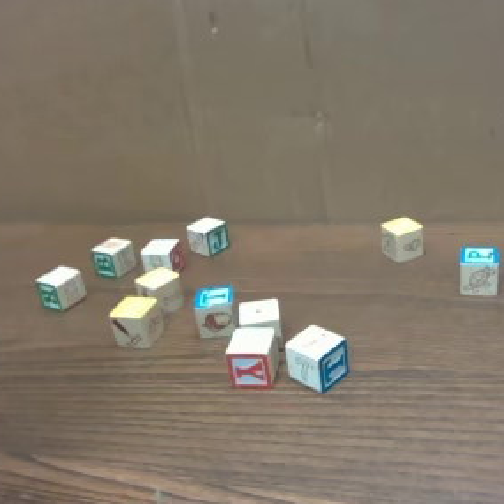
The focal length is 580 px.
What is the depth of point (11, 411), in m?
0.41
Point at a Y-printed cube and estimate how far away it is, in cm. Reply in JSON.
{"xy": [317, 345], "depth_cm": 38.7}
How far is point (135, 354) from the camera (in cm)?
45.8
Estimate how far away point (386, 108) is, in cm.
58.1
